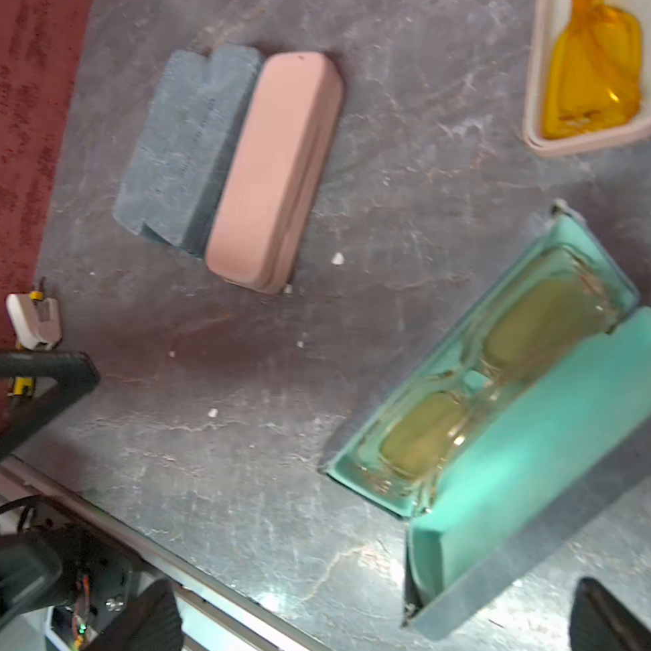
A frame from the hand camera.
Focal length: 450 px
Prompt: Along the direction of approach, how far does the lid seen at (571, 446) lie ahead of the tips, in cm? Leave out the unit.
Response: 11.3

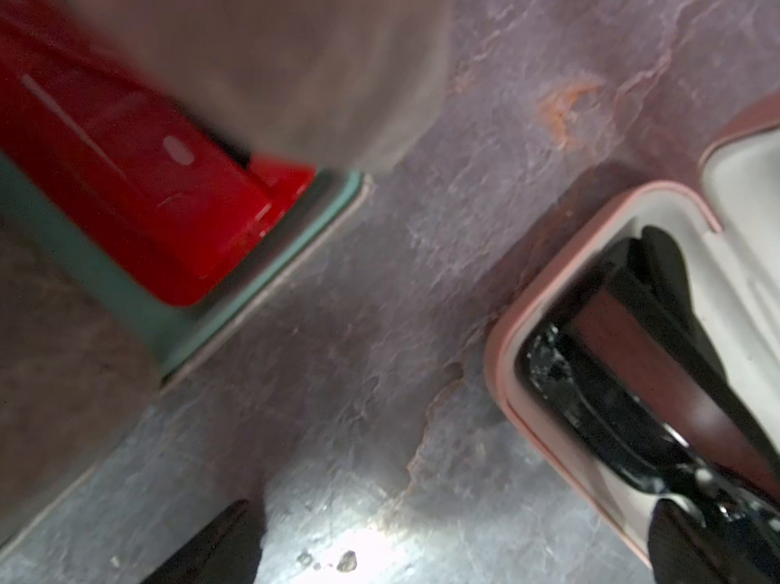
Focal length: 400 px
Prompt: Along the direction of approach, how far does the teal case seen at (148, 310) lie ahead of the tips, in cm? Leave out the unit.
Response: 1.1

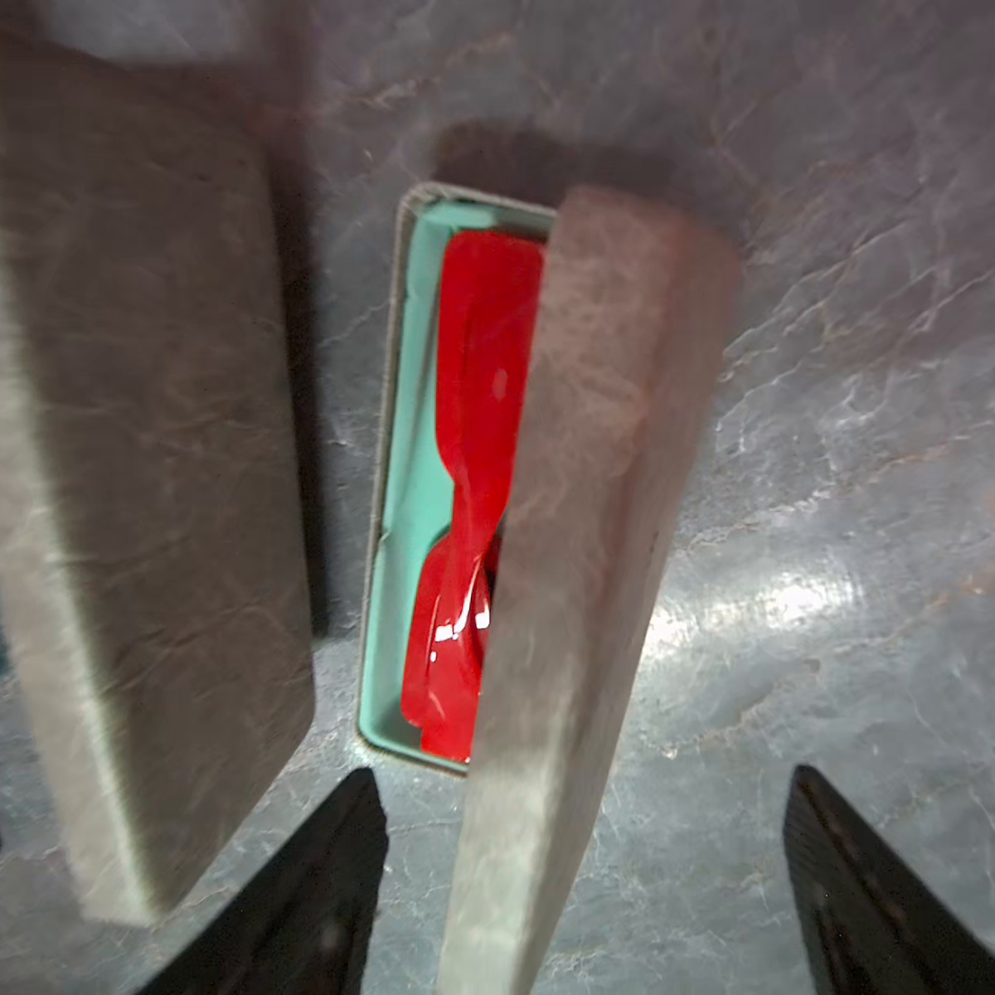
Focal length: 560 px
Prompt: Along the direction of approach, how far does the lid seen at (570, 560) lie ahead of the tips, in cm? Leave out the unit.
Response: 0.7

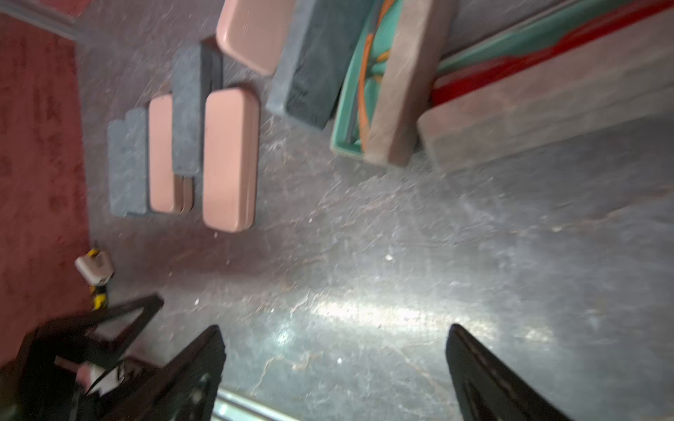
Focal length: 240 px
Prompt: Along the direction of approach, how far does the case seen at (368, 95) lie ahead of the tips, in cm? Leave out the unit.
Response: 17.7

